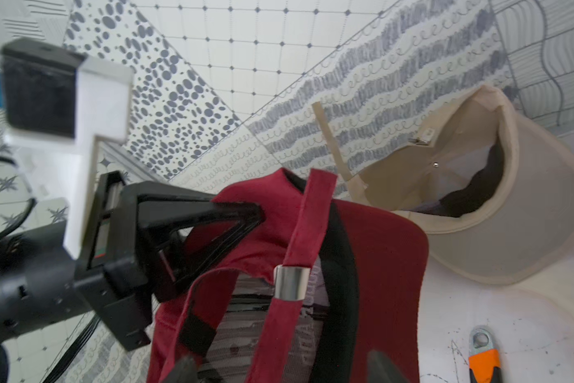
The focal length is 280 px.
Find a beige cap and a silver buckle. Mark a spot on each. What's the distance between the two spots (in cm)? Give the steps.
Beige cap: pixel (496, 244), depth ≈ 33.6 cm
Silver buckle: pixel (291, 276), depth ≈ 15.1 cm
Gap in the image plane ≈ 26.0 cm
Depth gap = 33.6 − 15.1 = 18.5 cm
Straight-line distance = √(gap in the image plane² + depth gap²) = √(26.0² + 18.5²) = 31.9 cm
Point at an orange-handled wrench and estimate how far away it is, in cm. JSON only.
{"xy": [483, 361], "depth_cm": 29.4}
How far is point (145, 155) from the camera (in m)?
0.77
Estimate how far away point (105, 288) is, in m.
0.13
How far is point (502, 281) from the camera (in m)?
0.33
